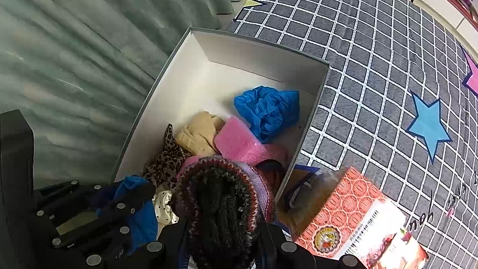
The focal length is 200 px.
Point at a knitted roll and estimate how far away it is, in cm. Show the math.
Position in the image: (217, 196)
Endpoints: (189, 226), (258, 206)
Span in pixels = √((258 − 189)² + (226 − 206)²) = 72 px
Real span ≈ 3.3 cm
Distance from the camera = focal length × real span ÷ span in pixels = 200 × 3.3 ÷ 72 = 9.2 cm
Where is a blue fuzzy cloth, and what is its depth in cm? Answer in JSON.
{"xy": [268, 109], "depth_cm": 25.6}
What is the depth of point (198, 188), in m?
0.093
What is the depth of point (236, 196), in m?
0.093
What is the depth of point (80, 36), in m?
0.457
